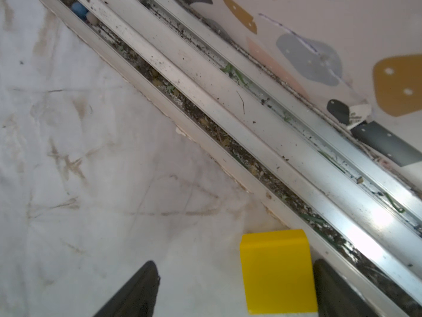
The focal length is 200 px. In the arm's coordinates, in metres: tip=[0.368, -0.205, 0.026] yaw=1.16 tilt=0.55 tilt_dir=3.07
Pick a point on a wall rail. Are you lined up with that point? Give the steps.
Wall rail: at (263, 152)
Spot straight below the gripper: (236, 261)
Error right in the picture ≈ 0.014 m
Error up in the picture ≈ 0.054 m
Picture right, in the arm's axes = (cos(yaw), sin(yaw)) = (cos(1.16), sin(1.16)) = (0.399, 0.917)
Picture up, in the arm's axes = (-sin(yaw), cos(yaw)) = (-0.917, 0.399)
Move = error right * picture right + error up * picture up = 0.014 * (0.399, 0.917) + 0.054 * (-0.917, 0.399) = (-0.044, 0.034) m
Goal = tip + move = (0.368, -0.205) + (-0.044, 0.034) = (0.324, -0.171) m
Length of the move = sqrt((-0.044)^2 + 0.034^2) = 0.056 m
Lined up (within 0.02 m)? 0.056 >= 0.02, so no
